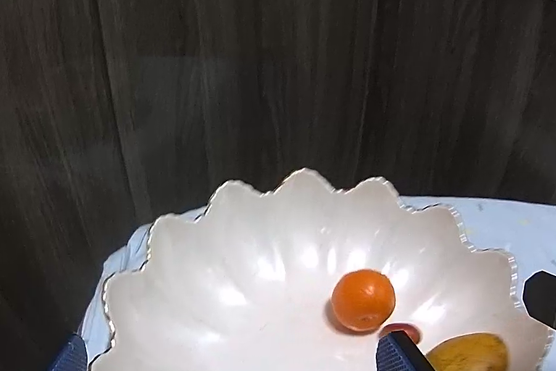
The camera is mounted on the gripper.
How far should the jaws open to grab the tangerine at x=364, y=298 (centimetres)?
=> 4.5 centimetres
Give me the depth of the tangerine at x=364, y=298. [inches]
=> 9.4 inches
